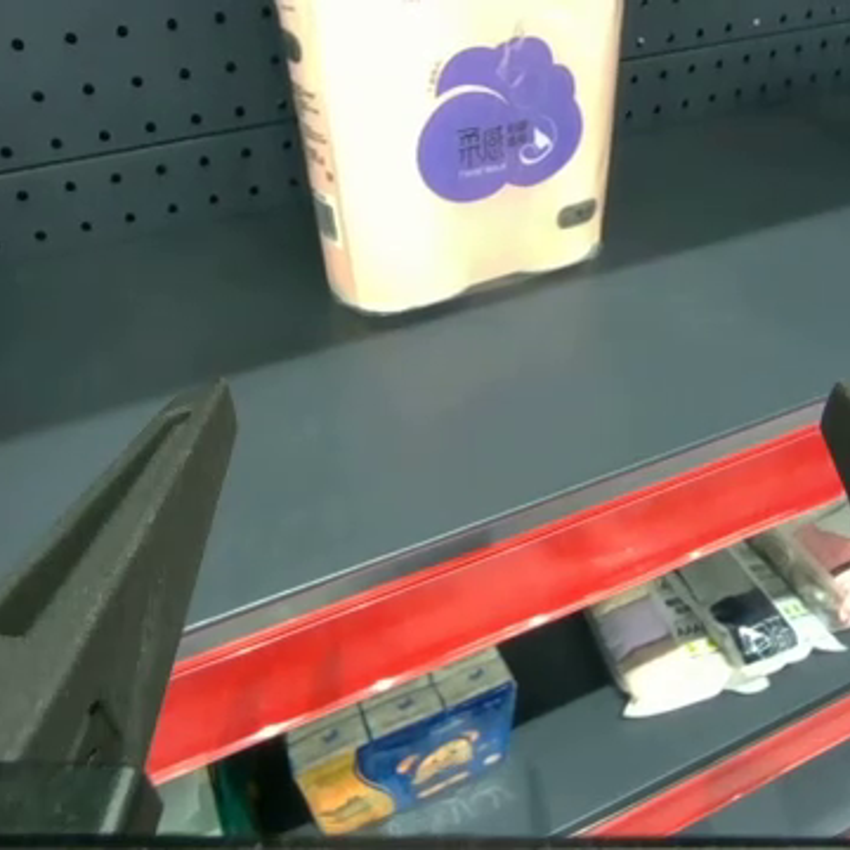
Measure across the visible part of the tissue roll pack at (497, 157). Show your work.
Actual span: about 15.2 cm
Endpoints: (308, 157), (607, 157)
Span in pixels = 607 - 308 = 299 px
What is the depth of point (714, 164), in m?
0.524
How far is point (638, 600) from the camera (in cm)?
71.4
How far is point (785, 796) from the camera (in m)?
0.939
